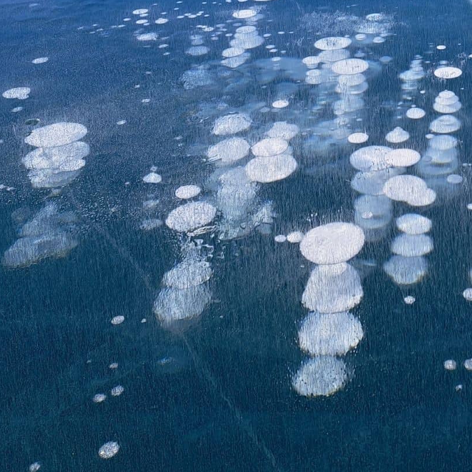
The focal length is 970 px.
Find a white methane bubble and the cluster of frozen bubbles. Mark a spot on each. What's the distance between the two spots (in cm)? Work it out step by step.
White methane bubble: pixel (43, 237), depth ≈ 426.7 cm
Cluster of frozen bubbles: pixel (329, 307), depth ≈ 382.5 cm
Offset in the image plane ≈ 127.3 cm
Depth offset = 426.7 - 382.5 = 44.2 cm
Total distance = √(offset in the image plane² + depth offset²) = √(127.3² + 44.2²) = 134.8 cm
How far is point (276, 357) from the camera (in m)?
3.656
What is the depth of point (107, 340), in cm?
376.2
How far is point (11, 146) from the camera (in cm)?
494.6
